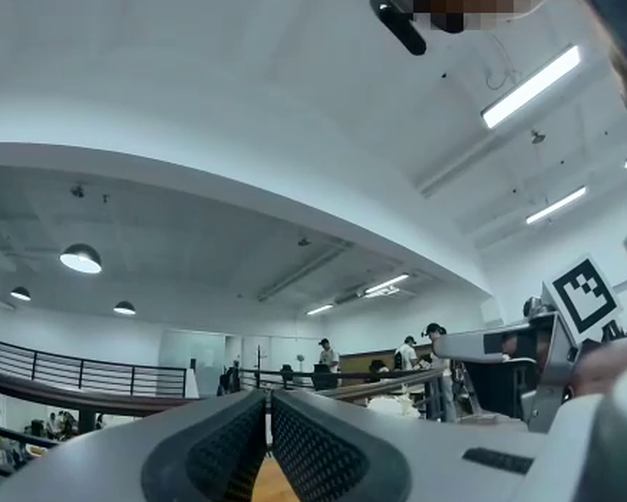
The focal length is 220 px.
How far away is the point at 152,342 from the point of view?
4.766 metres

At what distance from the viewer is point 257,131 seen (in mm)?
1618

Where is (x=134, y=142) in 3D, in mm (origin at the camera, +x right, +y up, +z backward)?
(-942, 654, -912)

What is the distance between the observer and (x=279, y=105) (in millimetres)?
2065

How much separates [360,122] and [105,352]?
766.8 centimetres

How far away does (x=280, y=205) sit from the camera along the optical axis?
1439 millimetres

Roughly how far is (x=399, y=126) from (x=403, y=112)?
0.670 ft

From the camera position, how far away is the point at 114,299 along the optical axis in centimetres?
434.0

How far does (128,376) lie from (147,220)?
4810mm

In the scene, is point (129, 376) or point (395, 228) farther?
point (129, 376)

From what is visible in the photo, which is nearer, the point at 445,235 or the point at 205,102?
the point at 205,102

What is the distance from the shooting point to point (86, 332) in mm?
3663

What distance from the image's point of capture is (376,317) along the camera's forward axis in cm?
654.0

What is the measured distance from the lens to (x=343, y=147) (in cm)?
241.3

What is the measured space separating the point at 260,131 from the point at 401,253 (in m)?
1.686

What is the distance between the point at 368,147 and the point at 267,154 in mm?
1933

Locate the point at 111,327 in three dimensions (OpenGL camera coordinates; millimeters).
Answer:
(-5618, -1987, -4161)

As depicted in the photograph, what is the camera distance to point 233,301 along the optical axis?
644.5 cm

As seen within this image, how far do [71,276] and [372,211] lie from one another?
7.420 metres

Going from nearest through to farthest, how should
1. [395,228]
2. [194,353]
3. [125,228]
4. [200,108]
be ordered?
[200,108]
[395,228]
[125,228]
[194,353]

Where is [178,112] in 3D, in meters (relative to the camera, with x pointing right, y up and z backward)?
(-0.872, 1.011, -1.231)

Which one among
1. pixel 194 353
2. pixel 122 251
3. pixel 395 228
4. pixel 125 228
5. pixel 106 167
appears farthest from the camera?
pixel 194 353
